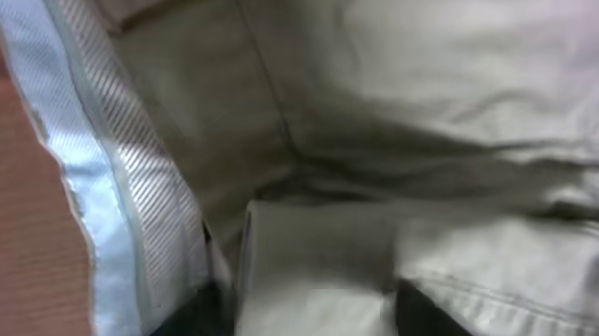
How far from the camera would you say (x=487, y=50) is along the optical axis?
0.126 m

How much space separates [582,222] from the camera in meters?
0.160

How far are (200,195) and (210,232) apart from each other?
0.051 feet

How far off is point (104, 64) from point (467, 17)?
115mm

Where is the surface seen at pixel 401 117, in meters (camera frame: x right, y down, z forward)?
(0.036, -0.018, 0.131)

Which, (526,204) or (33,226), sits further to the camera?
(526,204)

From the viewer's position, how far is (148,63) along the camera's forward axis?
0.370 ft

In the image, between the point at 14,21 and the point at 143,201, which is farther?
the point at 143,201

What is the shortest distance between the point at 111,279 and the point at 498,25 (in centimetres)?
16.5

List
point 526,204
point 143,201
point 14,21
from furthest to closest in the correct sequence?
point 526,204
point 143,201
point 14,21

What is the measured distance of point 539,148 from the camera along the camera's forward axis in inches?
5.76

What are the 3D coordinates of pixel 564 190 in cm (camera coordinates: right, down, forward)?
(11.3, 1.0, 15.4)

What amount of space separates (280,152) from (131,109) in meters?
0.049

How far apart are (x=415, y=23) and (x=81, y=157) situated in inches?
4.53

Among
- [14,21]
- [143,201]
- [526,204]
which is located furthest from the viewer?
[526,204]

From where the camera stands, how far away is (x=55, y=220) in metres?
0.128

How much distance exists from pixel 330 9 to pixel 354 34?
11 mm

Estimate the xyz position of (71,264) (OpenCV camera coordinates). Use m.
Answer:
(-0.083, 0.035, 0.136)

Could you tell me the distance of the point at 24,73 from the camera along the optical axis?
0.350ft

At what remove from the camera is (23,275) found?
134mm

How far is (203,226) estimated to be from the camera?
138mm

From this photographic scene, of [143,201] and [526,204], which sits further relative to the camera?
[526,204]

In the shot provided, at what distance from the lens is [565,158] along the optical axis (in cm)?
14.9
